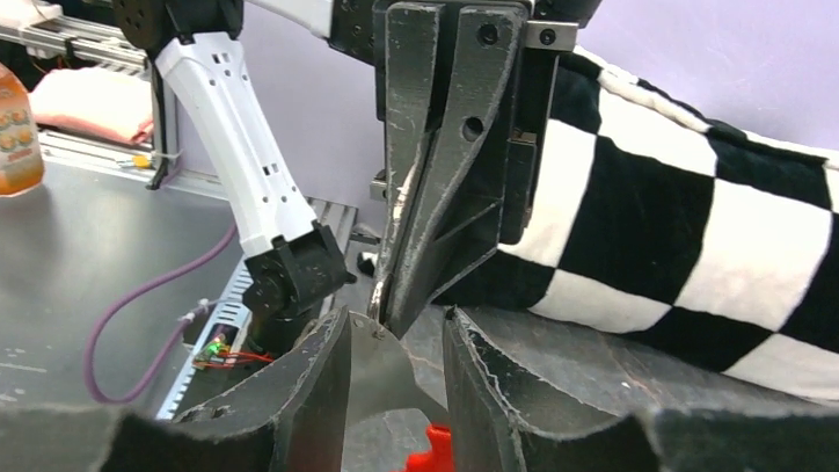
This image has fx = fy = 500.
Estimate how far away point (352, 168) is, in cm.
77.6
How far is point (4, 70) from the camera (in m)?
0.585
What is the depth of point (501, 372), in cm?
9.4
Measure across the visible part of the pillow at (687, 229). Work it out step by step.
Physical span ≈ 29.5 cm
Endpoints: (656, 348), (716, 120)
Span in the image = √((716 - 656)² + (348 - 120)²) = 236 px
